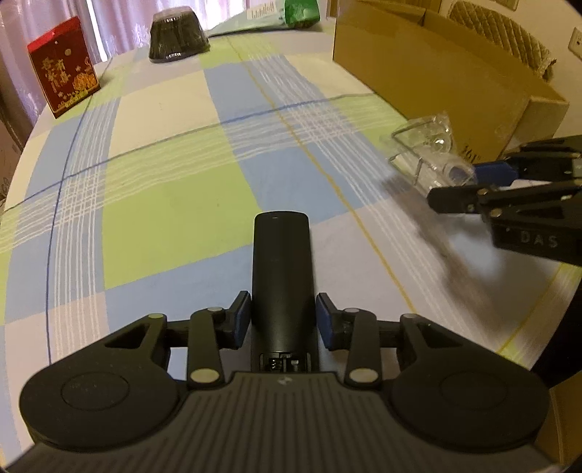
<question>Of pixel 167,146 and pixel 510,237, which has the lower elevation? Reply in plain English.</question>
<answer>Of pixel 167,146 and pixel 510,237, pixel 167,146 is lower.</answer>
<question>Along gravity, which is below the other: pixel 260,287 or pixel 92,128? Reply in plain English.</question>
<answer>The one that's lower is pixel 92,128.</answer>
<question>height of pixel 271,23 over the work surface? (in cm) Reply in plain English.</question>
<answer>Relative to the work surface, the height of pixel 271,23 is 2.4 cm.</answer>
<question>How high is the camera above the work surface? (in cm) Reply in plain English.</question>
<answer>The lens's height over the work surface is 18.1 cm.</answer>
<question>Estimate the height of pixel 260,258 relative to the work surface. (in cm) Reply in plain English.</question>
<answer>Relative to the work surface, the height of pixel 260,258 is 3.2 cm.</answer>
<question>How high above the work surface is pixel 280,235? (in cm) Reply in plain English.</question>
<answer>Measured up from the work surface, pixel 280,235 is at 3.5 cm.</answer>
